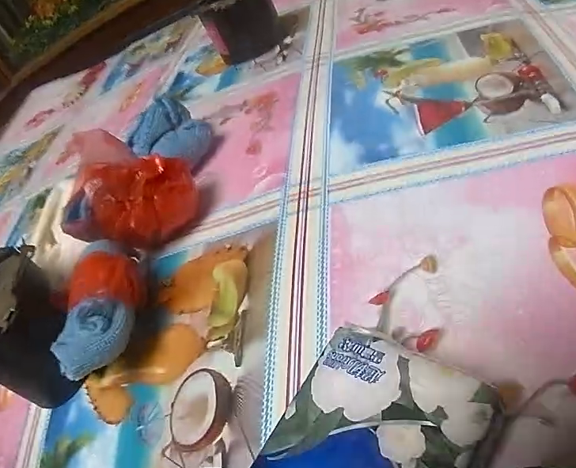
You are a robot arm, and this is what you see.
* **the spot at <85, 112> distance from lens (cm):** 51
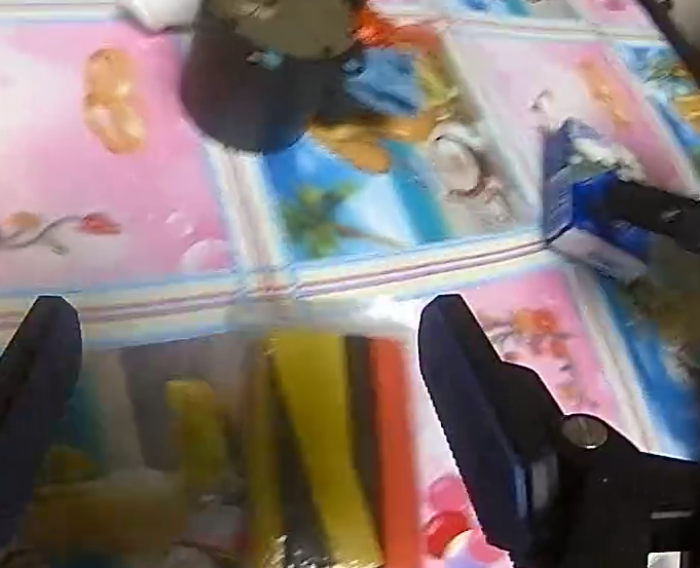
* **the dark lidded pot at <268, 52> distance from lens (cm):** 19
